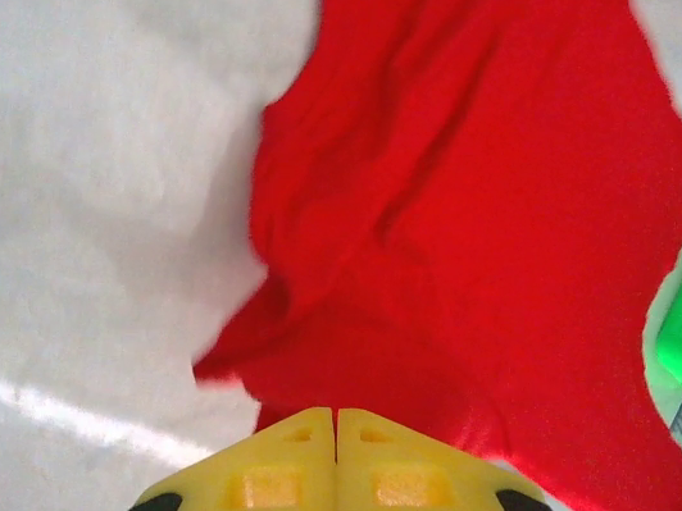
(1) Depth of pixel (39, 50) from the viewer? No need to be exact. Write numbers in words.
Solution: twenty-three centimetres
(2) Find out if pixel (149, 16) is farther than 44 centimetres from the camera
Return a boolean.
Solution: false
(3) Compare the depth of pixel (413, 153) and pixel (263, 131). Which is farther?
Solution: pixel (413, 153)
(4) Seen from the camera, which is farther off, pixel (210, 425) or pixel (105, 291)?
Solution: pixel (210, 425)
